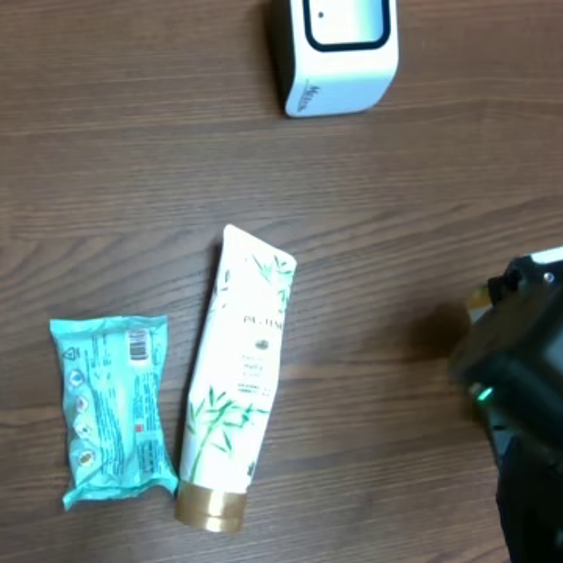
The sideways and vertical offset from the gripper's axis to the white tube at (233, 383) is 1 centimetre right and 15 centimetres down.
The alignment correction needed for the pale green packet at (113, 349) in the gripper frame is 8 centimetres left and 13 centimetres down.
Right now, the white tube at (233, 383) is 27 centimetres from the gripper tips.
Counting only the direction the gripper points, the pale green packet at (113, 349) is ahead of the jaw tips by 24 centimetres.
